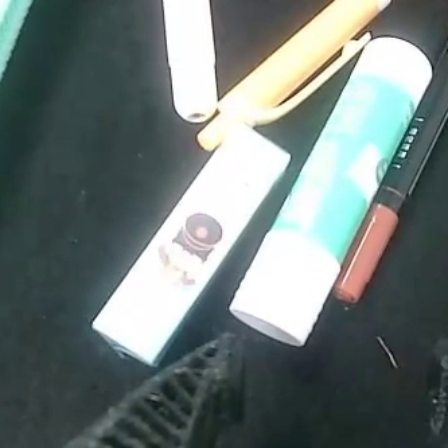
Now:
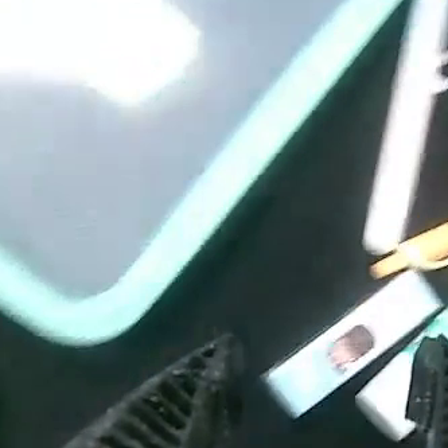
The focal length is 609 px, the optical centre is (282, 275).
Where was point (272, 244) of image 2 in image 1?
[59, 158]
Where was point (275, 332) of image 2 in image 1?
[102, 268]
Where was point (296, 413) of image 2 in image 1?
[152, 357]
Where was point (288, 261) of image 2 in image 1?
[89, 173]
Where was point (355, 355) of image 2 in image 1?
[203, 254]
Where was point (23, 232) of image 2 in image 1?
out of view
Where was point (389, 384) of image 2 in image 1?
[264, 275]
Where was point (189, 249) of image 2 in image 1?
out of view
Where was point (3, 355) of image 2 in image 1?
out of view
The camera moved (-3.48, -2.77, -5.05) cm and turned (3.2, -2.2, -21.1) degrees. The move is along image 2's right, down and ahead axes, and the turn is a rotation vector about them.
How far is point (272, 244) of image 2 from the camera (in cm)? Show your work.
Match in image 1: (59, 158)
Lens distortion: small
Without the rotation = (59, 158) rotated by (-3.2, 2.2, 21.1) degrees = (137, 127)
Parallax in x = 137 - 272 = -135 px
Pixels from centre = 137 - 282 = -145 px
Depth = (focal length × move right - pixels from centre × move ahead) / parallax = (609 × (-3.48) - (-145) × (-5.05)) / (-135) = (-2119.32 - 732.25) / (-135) = -2851.57 / (-135) = 21.1 cm
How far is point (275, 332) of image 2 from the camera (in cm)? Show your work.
Match in image 1: (102, 268)
Lens distortion: small
Without the rotation = (102, 268) rotated by (-3.2, 2.2, 21.1) degrees = (135, 242)
Parallax in x = 135 - 275 = -140 px
Pixels from centre = 135 - 282 = -147 px
Depth = (focal length × move right - pixels from centre × move ahead) / parallax = (609 × (-3.48) - (-147) × (-5.05)) / (-140) = (-2119.32 - 742.35) / (-140) = -2861.67 / (-140) = 20.4 cm
